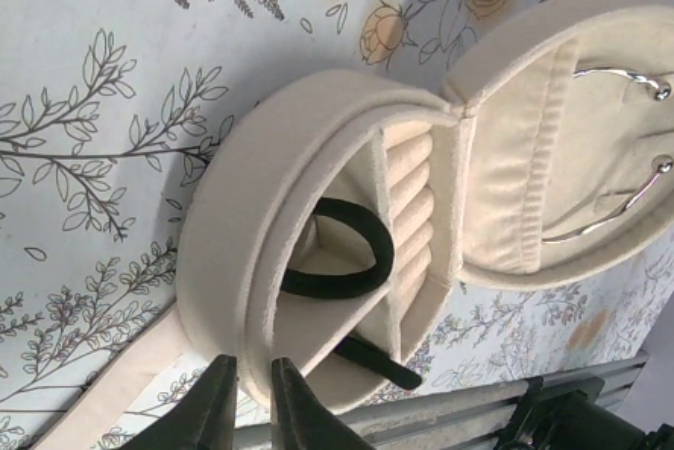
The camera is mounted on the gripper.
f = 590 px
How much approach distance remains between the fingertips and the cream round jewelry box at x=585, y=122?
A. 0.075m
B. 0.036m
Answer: A
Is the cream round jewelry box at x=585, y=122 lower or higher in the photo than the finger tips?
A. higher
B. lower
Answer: A
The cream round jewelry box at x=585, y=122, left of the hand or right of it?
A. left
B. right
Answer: B
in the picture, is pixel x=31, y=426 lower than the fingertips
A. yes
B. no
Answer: A
